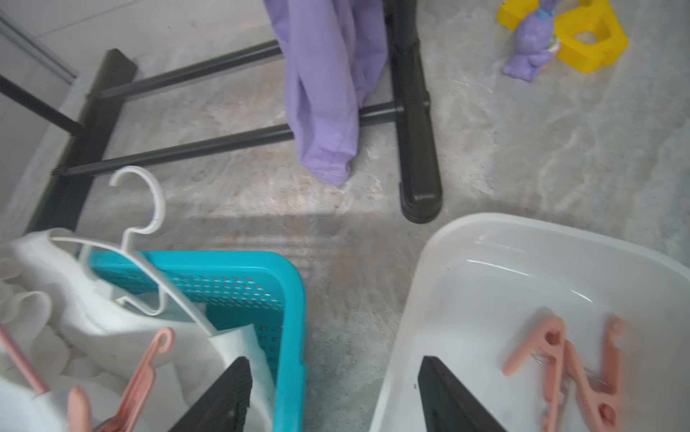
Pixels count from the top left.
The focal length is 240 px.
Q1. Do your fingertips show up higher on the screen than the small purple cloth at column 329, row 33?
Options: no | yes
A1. no

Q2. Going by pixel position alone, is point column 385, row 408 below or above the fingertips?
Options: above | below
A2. below

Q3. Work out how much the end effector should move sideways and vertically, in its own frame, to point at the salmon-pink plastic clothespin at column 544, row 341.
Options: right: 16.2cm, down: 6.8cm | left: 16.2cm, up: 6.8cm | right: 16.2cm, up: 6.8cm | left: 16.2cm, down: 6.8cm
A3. right: 16.2cm, down: 6.8cm

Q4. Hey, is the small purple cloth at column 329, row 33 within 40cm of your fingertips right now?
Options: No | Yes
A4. Yes

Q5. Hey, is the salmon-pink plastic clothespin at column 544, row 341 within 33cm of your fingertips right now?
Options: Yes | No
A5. Yes

